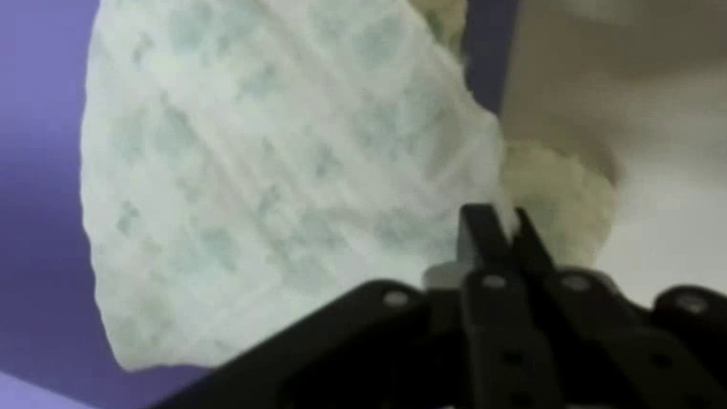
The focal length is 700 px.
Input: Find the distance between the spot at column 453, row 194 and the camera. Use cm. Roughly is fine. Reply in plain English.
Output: The distance between the lens and the spot at column 453, row 194 is 18 cm.
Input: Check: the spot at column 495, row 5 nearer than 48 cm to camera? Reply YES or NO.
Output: YES.
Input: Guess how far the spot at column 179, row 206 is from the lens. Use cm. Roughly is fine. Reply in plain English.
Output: From the viewpoint of this photo, the spot at column 179, row 206 is 21 cm away.
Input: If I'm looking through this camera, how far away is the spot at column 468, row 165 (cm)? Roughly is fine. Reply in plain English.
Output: Along the camera's viewing axis, the spot at column 468, row 165 is 17 cm out.
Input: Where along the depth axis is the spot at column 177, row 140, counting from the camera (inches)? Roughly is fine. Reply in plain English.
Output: From the lens, the spot at column 177, row 140 is about 8 in away.
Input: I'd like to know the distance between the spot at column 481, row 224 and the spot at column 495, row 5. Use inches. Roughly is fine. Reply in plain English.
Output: Straight-line distance, the spot at column 481, row 224 to the spot at column 495, row 5: 4 in.
